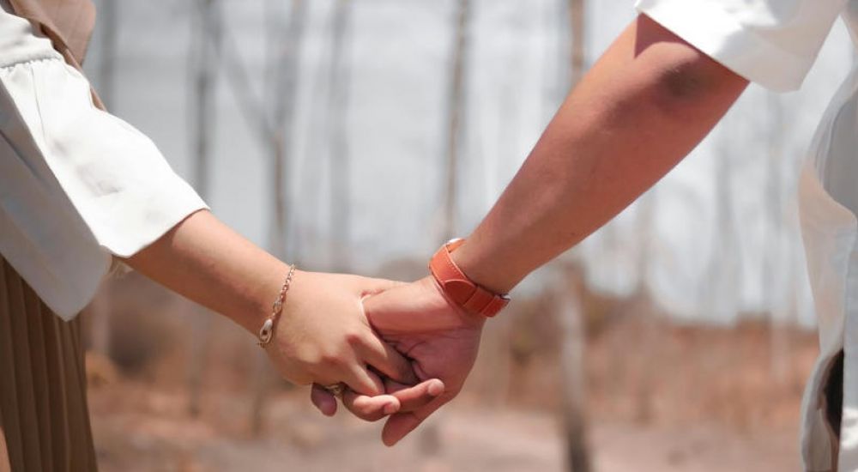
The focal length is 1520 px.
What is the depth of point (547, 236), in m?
0.918
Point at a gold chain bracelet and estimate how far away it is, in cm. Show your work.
Position in the image: (275, 311)
Endpoints: (261, 347), (294, 264)
Apparent size = √((294 − 261)² + (347 − 264)²) = 89 px
Actual size ≈ 6.4 cm
Distance from the camera = focal length × actual size ÷ apparent size = 1520 × 6.4 ÷ 89 = 109.3 cm
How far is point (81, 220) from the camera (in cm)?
96.1
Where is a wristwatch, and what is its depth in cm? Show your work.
Position in the image: (463, 284)
Endpoints: (434, 255), (494, 315)
Apparent size = √((494 − 434)² + (315 − 255)²) = 85 px
Actual size ≈ 5.9 cm
Distance from the camera = focal length × actual size ÷ apparent size = 1520 × 5.9 ÷ 85 = 105.5 cm
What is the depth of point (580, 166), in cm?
87.7
